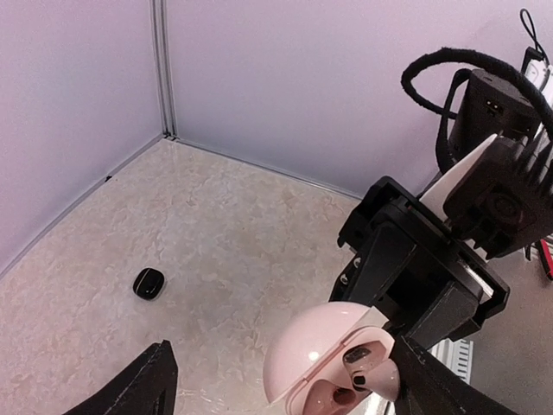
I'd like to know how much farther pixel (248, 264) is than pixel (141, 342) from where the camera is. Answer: About 0.124m
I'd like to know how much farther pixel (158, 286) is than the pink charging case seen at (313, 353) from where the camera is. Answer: About 0.368m
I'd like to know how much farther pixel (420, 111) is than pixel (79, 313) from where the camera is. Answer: About 0.140m
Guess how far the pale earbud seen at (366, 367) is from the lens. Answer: About 0.099m
